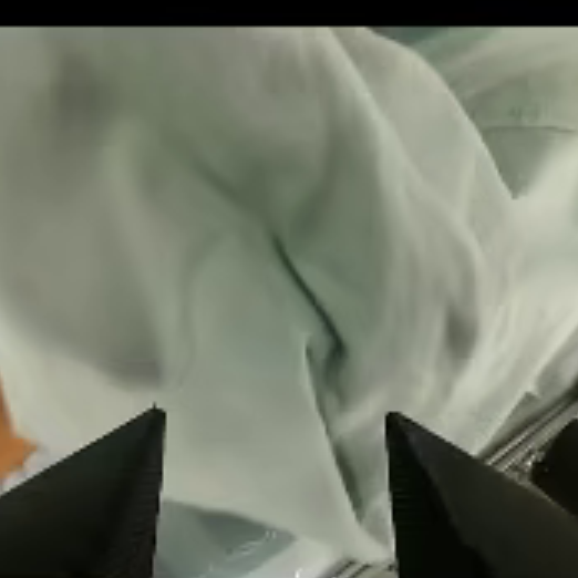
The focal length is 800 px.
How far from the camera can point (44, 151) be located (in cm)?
18.5

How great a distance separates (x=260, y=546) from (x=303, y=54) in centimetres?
21.2

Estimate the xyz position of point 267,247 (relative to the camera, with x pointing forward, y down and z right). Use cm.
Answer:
(26.2, -1.4, -0.7)

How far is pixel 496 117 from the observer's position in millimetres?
358

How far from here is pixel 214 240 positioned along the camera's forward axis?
241 mm

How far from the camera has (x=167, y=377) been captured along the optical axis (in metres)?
0.25

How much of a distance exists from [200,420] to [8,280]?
101 mm

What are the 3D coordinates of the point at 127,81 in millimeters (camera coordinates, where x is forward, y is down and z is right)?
(195, -50, -39)

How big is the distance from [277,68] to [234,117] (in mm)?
20

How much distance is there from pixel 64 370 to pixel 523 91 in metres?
0.25

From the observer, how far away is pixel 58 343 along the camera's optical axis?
0.684ft

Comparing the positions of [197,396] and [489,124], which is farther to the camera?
[489,124]

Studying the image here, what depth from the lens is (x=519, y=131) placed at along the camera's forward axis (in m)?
0.38

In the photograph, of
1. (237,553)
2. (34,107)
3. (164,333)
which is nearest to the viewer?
(34,107)

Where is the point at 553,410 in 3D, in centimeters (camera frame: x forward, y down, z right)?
(64.1, 9.8, 21.3)

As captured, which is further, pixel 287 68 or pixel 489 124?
pixel 489 124

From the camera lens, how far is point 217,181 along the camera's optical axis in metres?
0.23

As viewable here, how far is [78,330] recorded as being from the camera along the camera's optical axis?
21.2 centimetres

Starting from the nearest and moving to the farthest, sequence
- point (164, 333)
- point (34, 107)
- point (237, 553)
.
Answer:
point (34, 107)
point (164, 333)
point (237, 553)

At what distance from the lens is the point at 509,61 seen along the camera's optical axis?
347 millimetres

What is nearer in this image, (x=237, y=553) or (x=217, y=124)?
(x=217, y=124)

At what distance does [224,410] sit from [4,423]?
0.293ft

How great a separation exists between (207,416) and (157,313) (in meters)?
0.05
